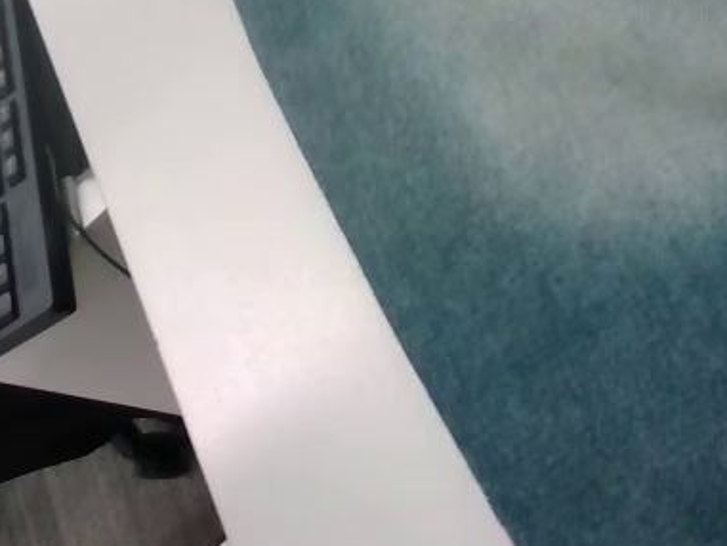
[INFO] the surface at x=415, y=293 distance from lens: 259 millimetres
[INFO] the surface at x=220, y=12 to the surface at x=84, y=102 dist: 57 millimetres
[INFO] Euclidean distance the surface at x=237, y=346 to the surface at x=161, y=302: 32 millimetres
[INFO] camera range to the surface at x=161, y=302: 311 millimetres
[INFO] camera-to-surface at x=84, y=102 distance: 349 millimetres
